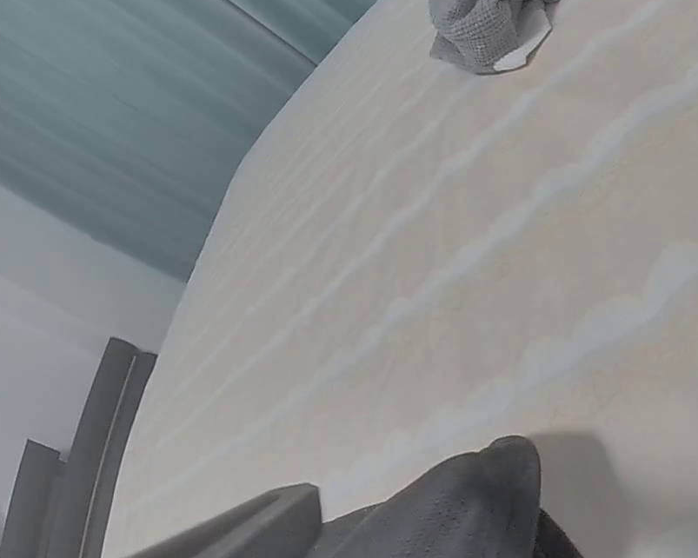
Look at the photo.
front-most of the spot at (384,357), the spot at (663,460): the spot at (663,460)
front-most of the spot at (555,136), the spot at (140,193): the spot at (555,136)
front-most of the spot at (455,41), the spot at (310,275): the spot at (455,41)
